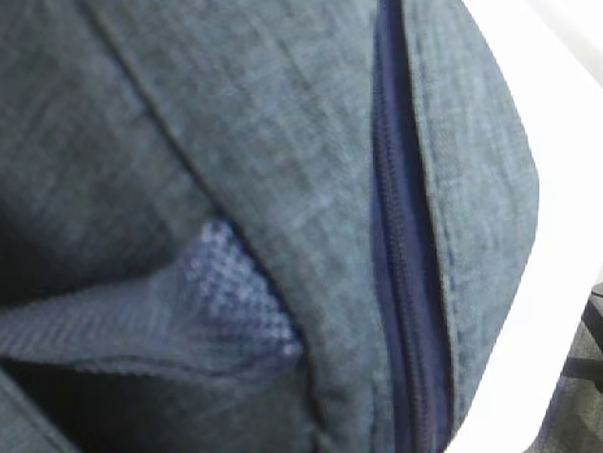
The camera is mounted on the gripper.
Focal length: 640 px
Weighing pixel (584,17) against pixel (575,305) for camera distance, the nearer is pixel (575,305).
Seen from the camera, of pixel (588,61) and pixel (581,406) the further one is pixel (581,406).
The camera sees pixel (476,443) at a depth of 0.379 m.
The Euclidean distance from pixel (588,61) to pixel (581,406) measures 0.953 m.
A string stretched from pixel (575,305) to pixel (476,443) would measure 0.150 m.
